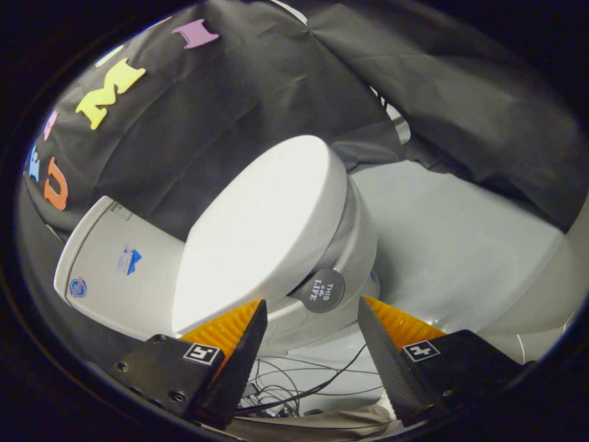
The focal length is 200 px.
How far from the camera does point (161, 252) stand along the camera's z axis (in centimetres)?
48.3

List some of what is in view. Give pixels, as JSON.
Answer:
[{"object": "white tank", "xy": [121, 267]}, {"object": "pale grey floor", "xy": [455, 245]}, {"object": "bowl", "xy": [354, 245]}]

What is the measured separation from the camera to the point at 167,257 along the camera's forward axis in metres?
0.490

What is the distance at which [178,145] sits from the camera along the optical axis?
0.589 meters

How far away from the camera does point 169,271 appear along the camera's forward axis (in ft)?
1.511

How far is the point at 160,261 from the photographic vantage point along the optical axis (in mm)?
456
